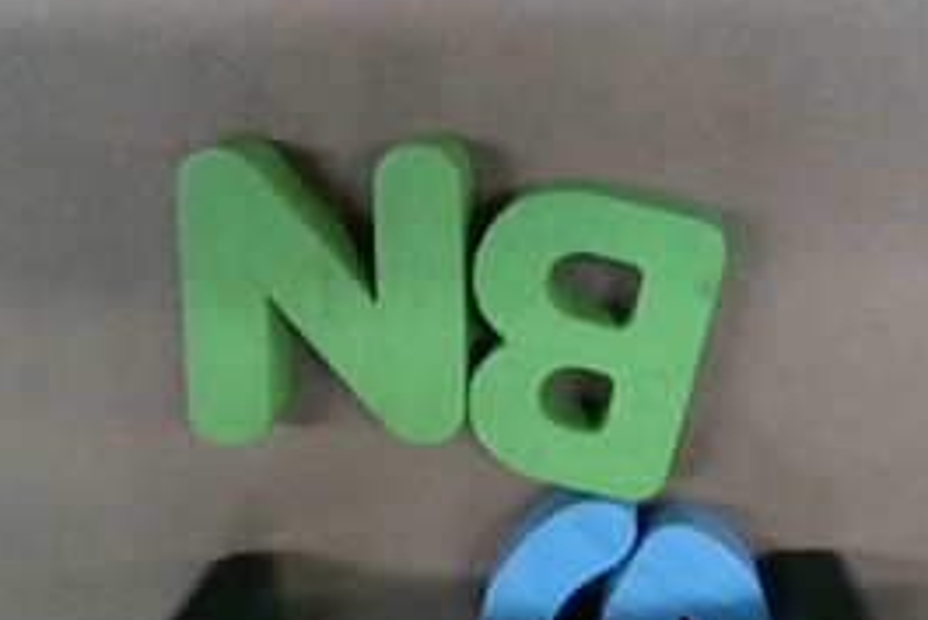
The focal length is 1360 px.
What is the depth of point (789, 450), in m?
0.149
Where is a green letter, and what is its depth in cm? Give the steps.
Position in the image: (271, 267)
Endpoints: (183, 290), (464, 290)
Span in pixels = 464 - 183 = 281 px
True span ≈ 2.9 cm
Distance = focal length · true span / span in pixels = 1360 · 2.9 / 281 = 14.0 cm
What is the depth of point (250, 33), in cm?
14.4
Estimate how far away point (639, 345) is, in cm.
13.9
